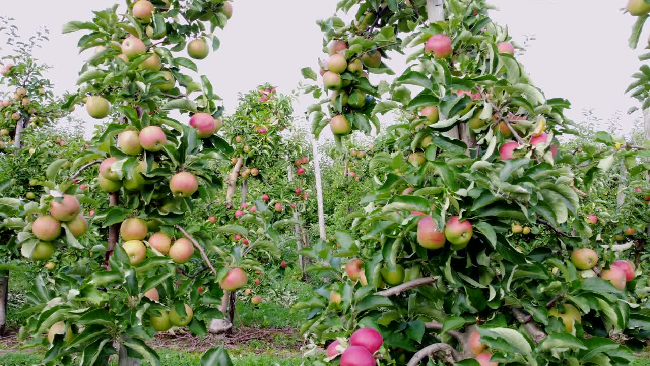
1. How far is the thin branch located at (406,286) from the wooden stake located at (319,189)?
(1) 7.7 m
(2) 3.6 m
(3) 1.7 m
(2) 3.6 m
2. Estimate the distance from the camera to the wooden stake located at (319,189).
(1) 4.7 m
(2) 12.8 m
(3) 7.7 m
(1) 4.7 m
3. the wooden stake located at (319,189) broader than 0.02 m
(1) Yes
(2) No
(1) Yes
